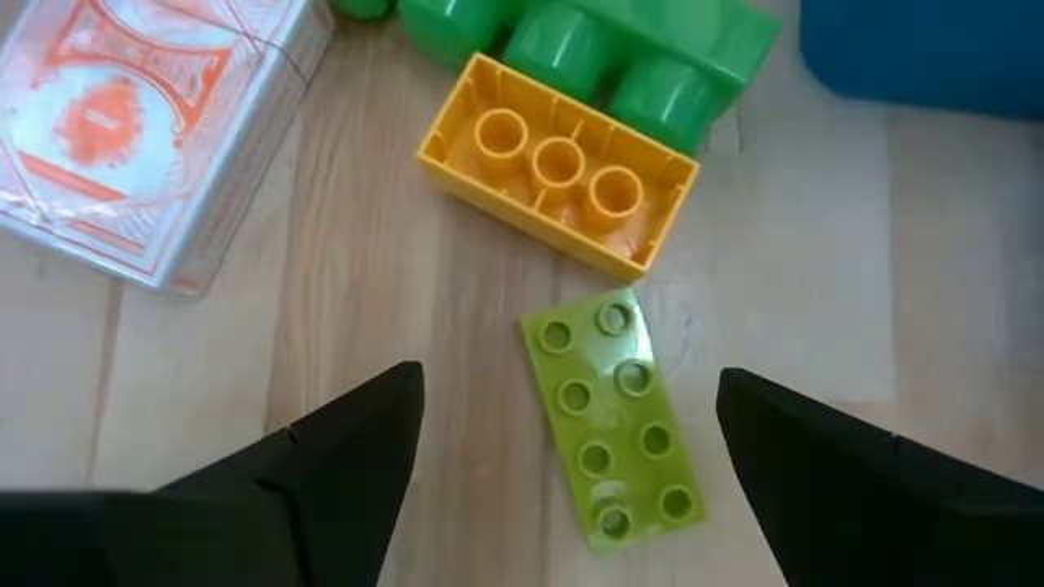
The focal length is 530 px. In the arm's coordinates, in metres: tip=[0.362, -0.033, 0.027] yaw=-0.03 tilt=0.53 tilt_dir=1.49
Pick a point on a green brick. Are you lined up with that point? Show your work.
Green brick: pixel (599, 380)
Spot straight below the gripper: (559, 385)
Error right in the picture: about 0.010 m
Error up in the picture: about 0.001 m
Picture right, in the arm's axes = (cos(yaw), sin(yaw)) = (cos(-0.03), sin(-0.03)) = (1.000, -0.030)
Picture up, in the arm's axes = (-sin(yaw), cos(yaw)) = (0.030, 1.000)
Move = error right * picture right + error up * picture up = 0.010 * (1.000, -0.030) + 0.001 * (0.030, 1.000) = (0.010, 0.001) m
Goal = tip + move = (0.362, -0.033) + (0.010, 0.001) = (0.372, -0.032) m
Length of the move = sqrt(0.010^2 + 0.001^2) = 0.010 m
Lined up (within 0.02 m)? 0.010 < 0.02, so yes
